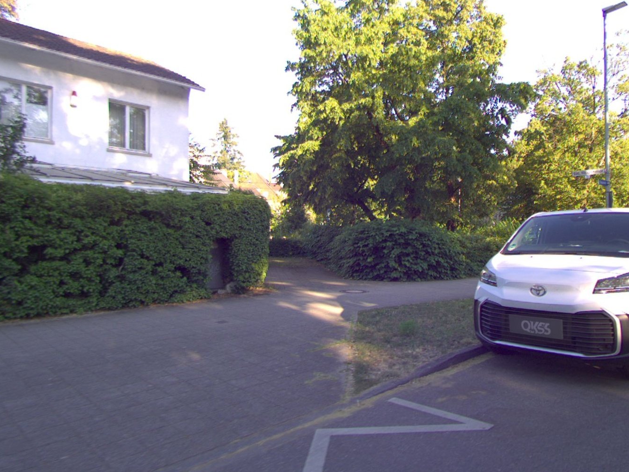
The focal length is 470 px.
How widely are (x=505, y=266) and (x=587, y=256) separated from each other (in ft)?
2.85

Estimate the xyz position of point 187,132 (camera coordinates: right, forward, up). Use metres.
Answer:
(-4.36, 16.15, 3.43)

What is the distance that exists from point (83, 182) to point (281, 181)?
18.2 meters

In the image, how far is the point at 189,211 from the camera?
10.1m

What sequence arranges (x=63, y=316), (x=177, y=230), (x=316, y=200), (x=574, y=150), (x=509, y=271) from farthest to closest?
1. (x=574, y=150)
2. (x=316, y=200)
3. (x=177, y=230)
4. (x=63, y=316)
5. (x=509, y=271)

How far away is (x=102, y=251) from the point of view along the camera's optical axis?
927 cm

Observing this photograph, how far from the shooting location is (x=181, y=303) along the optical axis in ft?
31.7

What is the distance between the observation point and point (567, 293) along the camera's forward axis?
15.6 feet

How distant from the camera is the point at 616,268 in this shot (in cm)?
467

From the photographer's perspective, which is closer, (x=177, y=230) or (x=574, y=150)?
(x=177, y=230)

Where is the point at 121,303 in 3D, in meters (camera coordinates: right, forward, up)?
(-3.68, 9.09, -1.24)

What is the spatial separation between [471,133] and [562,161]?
8487 mm

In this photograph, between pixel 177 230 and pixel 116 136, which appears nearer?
pixel 177 230

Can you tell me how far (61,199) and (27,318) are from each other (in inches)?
80.3

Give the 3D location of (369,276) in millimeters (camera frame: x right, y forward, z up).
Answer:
(1878, 15691, -1296)

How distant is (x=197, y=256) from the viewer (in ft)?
33.5

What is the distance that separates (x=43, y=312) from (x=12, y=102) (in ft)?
24.7

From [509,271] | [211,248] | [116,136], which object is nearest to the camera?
[509,271]

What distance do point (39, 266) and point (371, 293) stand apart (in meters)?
6.86

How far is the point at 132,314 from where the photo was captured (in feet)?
27.9

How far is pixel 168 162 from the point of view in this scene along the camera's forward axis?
15668mm

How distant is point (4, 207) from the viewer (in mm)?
7788
